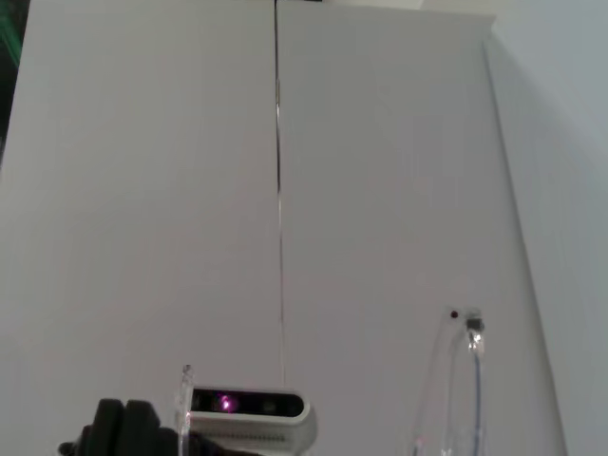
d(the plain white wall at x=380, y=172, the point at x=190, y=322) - 36.6cm
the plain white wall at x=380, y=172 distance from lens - 89.9cm
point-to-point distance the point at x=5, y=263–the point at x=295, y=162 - 43.0cm
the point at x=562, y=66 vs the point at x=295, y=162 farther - the point at x=295, y=162
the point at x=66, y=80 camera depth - 89.7cm
